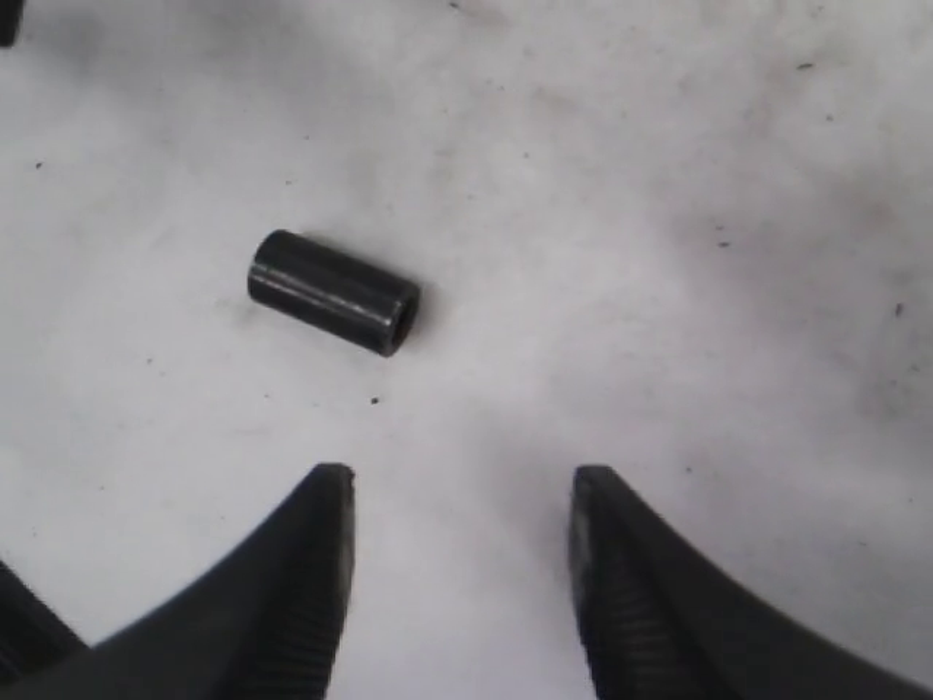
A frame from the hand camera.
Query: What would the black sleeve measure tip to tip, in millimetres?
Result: Around 37 millimeters long.
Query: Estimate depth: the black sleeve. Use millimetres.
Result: I'd estimate 150 millimeters.
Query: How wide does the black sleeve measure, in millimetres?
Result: It's about 17 millimeters across.
